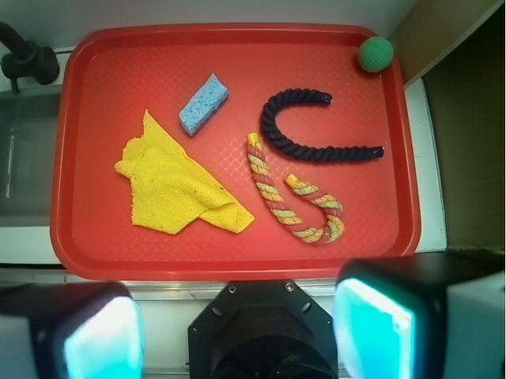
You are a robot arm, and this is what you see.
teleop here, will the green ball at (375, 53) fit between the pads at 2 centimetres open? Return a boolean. False
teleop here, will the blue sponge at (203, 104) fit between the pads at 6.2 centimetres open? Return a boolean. True
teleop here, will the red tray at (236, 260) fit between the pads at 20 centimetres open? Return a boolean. False
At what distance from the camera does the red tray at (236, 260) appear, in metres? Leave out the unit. 0.278
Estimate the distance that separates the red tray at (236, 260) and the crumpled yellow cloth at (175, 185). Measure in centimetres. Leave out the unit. 10.2
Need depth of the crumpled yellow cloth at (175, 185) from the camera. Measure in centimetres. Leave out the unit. 27.0
